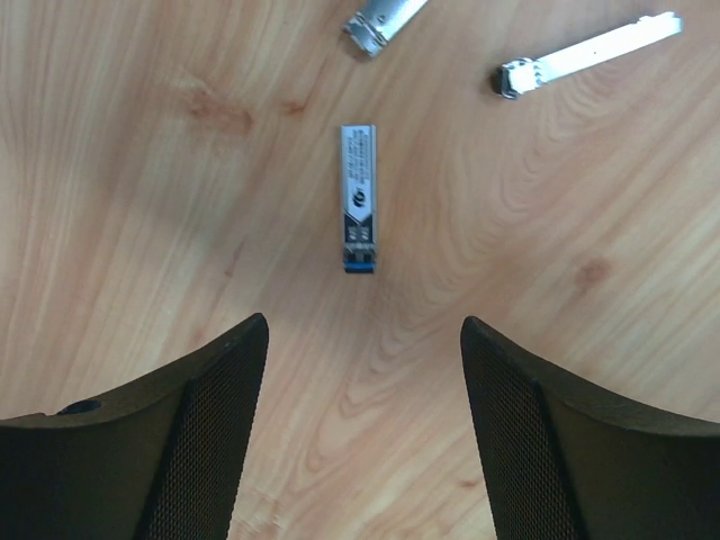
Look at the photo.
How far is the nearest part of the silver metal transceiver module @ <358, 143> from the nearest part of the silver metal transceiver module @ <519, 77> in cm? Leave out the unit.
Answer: 4.5
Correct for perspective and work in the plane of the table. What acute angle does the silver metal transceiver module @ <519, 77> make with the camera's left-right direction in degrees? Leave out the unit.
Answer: 22
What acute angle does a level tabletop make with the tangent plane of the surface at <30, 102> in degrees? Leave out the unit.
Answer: 0
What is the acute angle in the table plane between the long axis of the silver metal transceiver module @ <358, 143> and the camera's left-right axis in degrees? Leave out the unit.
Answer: 89
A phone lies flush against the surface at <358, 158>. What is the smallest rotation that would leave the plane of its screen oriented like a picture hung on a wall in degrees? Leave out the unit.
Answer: 77
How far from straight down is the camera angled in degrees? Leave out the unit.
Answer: 22
